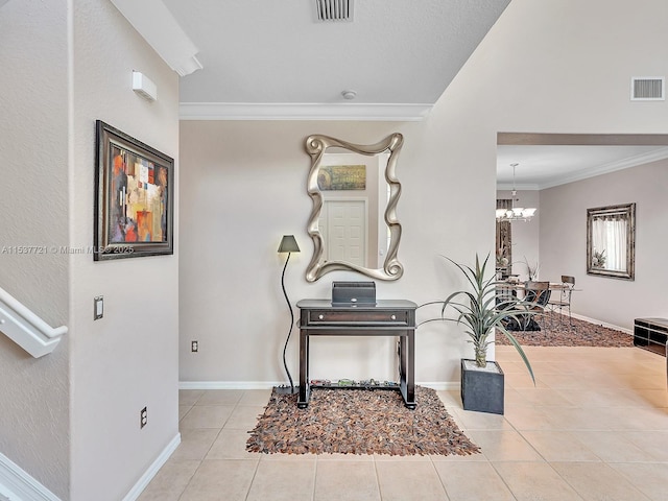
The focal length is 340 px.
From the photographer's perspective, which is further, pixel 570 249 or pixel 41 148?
pixel 570 249

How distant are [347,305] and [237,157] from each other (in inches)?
68.5

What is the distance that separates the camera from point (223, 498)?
6.10ft

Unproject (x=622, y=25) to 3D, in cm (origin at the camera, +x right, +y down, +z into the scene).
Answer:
(274, -214, 324)

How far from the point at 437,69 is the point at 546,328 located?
503cm

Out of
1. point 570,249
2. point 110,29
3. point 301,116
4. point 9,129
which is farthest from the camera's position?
point 570,249

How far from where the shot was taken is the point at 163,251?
212 centimetres

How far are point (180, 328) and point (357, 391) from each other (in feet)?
5.87

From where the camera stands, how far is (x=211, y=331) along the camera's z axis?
3.29m

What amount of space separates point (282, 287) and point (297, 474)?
1597 mm

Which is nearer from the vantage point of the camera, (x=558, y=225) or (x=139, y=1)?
(x=139, y=1)

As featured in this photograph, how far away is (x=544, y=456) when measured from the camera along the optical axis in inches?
88.7

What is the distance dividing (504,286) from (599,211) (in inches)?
90.6

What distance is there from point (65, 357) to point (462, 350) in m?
3.05

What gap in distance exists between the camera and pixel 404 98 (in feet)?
9.79

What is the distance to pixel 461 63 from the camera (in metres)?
2.38

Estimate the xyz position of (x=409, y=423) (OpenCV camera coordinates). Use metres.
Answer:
(0.58, 1.32, 2.61)

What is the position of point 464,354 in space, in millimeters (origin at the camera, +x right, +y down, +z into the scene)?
(1260, 999, 3279)

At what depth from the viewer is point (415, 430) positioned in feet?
8.26

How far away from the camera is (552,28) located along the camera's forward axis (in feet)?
10.6

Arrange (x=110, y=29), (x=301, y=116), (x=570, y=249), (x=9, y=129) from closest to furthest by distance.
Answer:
1. (x=9, y=129)
2. (x=110, y=29)
3. (x=301, y=116)
4. (x=570, y=249)

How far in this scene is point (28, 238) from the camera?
1379 millimetres

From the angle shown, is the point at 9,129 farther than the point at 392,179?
No
